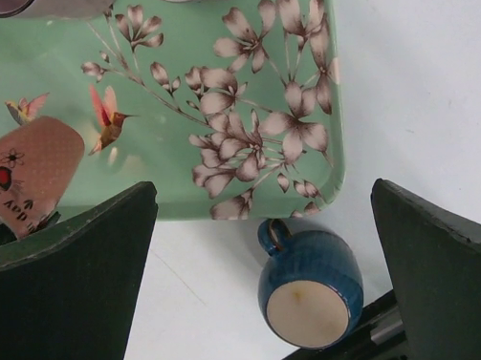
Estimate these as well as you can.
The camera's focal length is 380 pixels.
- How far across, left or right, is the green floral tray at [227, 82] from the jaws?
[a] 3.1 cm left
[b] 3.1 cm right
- [a]
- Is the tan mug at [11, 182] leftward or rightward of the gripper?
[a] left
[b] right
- [a]
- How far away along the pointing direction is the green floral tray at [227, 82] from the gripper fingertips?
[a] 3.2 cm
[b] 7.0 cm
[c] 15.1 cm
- [c]
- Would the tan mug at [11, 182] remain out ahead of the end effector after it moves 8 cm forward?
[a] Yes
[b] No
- [b]
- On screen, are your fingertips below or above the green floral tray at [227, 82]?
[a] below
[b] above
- [a]
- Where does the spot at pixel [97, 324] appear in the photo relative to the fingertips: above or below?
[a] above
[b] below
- [b]
